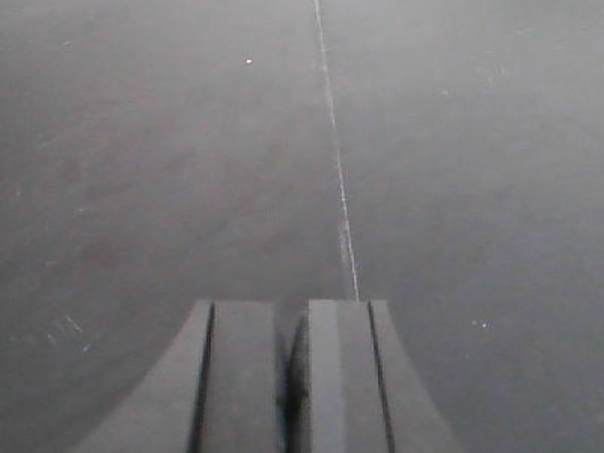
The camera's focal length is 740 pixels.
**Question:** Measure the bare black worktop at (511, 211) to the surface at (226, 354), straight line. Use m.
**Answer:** 0.278 m.

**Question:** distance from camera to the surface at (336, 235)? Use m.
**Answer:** 0.346 m.

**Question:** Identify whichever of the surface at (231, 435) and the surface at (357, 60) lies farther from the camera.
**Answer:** The surface at (357, 60).

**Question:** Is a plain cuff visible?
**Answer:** No.

